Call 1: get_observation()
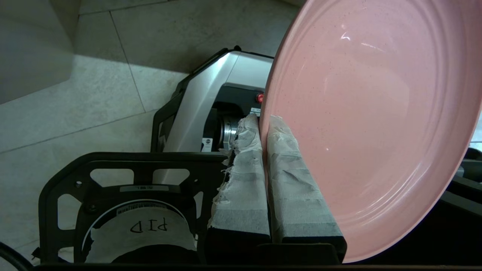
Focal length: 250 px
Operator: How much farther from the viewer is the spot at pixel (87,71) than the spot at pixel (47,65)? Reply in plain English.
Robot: Behind the spot at pixel (47,65), at a greater camera distance, sits the spot at pixel (87,71), by 24.9 cm.
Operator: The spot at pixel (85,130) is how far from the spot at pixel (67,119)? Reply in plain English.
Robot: A straight line from the spot at pixel (67,119) to the spot at pixel (85,130) would be 5.9 cm long.
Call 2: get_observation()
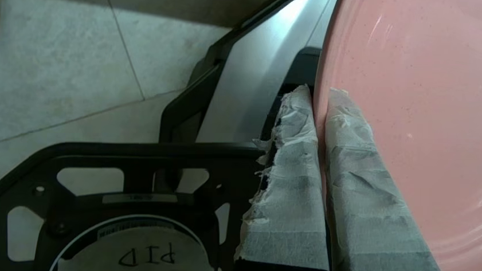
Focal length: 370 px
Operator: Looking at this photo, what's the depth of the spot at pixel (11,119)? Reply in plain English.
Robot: The photo places the spot at pixel (11,119) at a depth of 67.8 cm.
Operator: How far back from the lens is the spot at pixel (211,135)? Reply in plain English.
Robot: The distance between the lens and the spot at pixel (211,135) is 53.8 cm.
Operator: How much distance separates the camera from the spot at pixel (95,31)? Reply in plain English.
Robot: Looking through the camera, the spot at pixel (95,31) is about 66.2 cm away.
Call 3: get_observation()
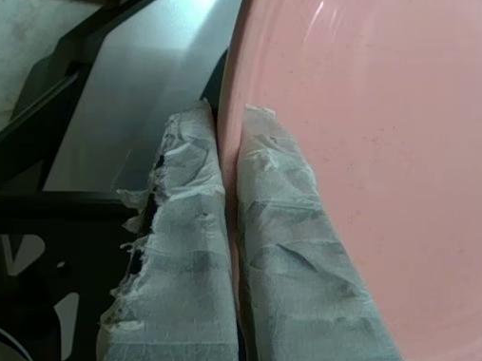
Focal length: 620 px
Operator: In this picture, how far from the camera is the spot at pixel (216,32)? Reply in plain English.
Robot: The distance from the camera to the spot at pixel (216,32) is 46.0 cm.
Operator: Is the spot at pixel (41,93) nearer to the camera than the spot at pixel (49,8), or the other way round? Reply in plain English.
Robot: Comparing the spot at pixel (49,8) and the spot at pixel (41,93), the smaller distance from the camera belongs to the spot at pixel (41,93).
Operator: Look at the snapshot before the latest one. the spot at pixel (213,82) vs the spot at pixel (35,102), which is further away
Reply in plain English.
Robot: Depth comparison of the spot at pixel (213,82) and the spot at pixel (35,102): the farther is the spot at pixel (35,102).
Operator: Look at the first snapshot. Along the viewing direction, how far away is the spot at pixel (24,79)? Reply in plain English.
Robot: The range from the camera to the spot at pixel (24,79) is 41.5 cm.
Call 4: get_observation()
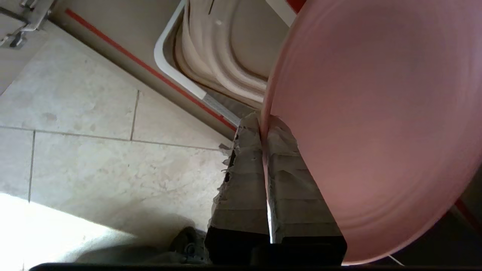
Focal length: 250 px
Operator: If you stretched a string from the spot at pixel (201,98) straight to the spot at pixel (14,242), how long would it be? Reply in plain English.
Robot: The distance of the spot at pixel (201,98) from the spot at pixel (14,242) is about 55.3 cm.
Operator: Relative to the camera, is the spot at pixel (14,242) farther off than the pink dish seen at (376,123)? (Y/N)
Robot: Y
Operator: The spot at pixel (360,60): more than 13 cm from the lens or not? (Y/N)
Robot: Y
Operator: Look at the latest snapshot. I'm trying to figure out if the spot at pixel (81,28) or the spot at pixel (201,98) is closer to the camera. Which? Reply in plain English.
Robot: Of the spot at pixel (81,28) and the spot at pixel (201,98), the one in front from the camera's view is the spot at pixel (201,98).
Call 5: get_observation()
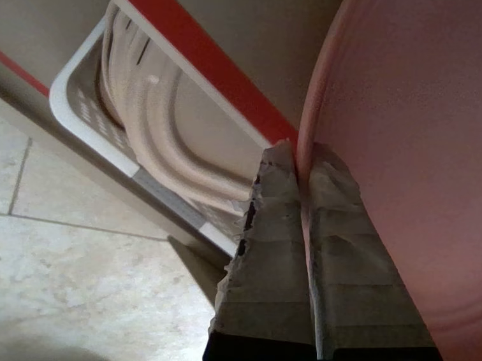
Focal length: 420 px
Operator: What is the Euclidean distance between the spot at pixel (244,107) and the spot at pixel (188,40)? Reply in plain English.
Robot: The direct distance between the spot at pixel (244,107) and the spot at pixel (188,40) works out to 2.4 cm.
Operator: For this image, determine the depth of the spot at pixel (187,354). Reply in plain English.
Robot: From the viewpoint of this photo, the spot at pixel (187,354) is 73.6 cm away.
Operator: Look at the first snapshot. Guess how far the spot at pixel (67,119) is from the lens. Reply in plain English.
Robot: The z-distance from the camera to the spot at pixel (67,119) is 77.5 cm.
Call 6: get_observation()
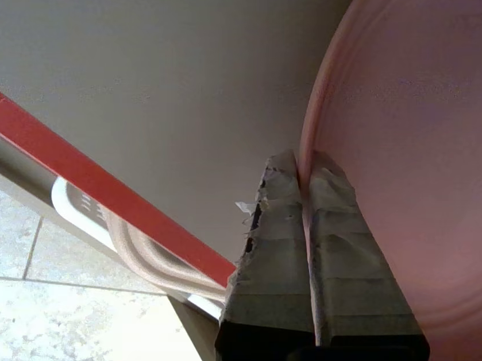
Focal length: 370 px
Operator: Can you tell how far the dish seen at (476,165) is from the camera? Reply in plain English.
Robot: Measured from the camera, the dish seen at (476,165) is 21.0 cm away.
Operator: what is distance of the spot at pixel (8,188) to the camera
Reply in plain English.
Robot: From the lens, the spot at pixel (8,188) is about 44.0 cm away.
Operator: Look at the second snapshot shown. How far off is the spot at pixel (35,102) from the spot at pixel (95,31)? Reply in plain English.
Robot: distance from the spot at pixel (95,31) to the spot at pixel (35,102) is roughly 16.0 cm
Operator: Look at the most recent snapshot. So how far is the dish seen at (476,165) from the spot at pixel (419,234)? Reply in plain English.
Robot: Between the dish seen at (476,165) and the spot at pixel (419,234), the distance is 5.5 cm.
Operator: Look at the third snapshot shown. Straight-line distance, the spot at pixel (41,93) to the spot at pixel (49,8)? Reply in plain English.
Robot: The Euclidean distance from the spot at pixel (41,93) to the spot at pixel (49,8) measures 16.0 cm.
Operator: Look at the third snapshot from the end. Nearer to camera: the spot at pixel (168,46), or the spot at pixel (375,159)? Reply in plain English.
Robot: Of the spot at pixel (168,46) and the spot at pixel (375,159), the lower depth value goes to the spot at pixel (375,159).
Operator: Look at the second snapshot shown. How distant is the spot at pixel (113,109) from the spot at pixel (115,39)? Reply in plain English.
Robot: The direct distance between the spot at pixel (115,39) and the spot at pixel (113,109) works out to 12.8 cm.
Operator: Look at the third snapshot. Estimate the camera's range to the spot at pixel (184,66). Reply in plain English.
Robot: The photo places the spot at pixel (184,66) at a depth of 45.9 cm.
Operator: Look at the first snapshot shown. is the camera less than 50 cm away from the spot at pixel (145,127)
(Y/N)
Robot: N
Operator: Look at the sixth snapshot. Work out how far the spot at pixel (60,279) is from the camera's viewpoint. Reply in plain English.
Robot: From where the picture was taken, the spot at pixel (60,279) is about 58.7 cm away.
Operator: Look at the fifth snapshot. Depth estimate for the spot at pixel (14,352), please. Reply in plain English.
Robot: The camera sees the spot at pixel (14,352) at a depth of 60.7 cm.
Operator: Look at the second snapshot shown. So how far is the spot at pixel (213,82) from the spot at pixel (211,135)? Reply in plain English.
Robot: distance from the spot at pixel (213,82) to the spot at pixel (211,135) is roughly 7.6 cm
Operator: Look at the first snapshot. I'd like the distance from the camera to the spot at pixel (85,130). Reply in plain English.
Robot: The depth of the spot at pixel (85,130) is 80.2 cm.
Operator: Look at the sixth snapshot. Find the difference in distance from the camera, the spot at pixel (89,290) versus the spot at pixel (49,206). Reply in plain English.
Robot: Behind the spot at pixel (49,206), at a greater camera distance, sits the spot at pixel (89,290), by 15.0 cm.
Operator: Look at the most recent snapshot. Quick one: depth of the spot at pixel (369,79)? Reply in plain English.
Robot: The camera sees the spot at pixel (369,79) at a depth of 17.5 cm.
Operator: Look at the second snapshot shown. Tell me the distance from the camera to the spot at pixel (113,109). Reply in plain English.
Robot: The distance from the camera to the spot at pixel (113,109) is 71.4 cm.
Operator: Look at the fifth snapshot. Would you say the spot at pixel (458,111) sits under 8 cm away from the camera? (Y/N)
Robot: N
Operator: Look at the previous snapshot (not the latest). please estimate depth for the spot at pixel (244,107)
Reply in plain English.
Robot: The camera's distance to the spot at pixel (244,107) comes out to 12.1 cm.
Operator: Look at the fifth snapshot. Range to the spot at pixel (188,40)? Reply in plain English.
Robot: The photo places the spot at pixel (188,40) at a depth of 10.9 cm.
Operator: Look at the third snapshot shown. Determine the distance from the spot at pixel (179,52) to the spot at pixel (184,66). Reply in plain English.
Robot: The distance from the spot at pixel (179,52) to the spot at pixel (184,66) is 1.1 cm.
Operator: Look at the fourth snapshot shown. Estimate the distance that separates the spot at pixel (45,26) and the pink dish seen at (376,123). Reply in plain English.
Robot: The segment joining the spot at pixel (45,26) and the pink dish seen at (376,123) has a length of 46.9 cm.
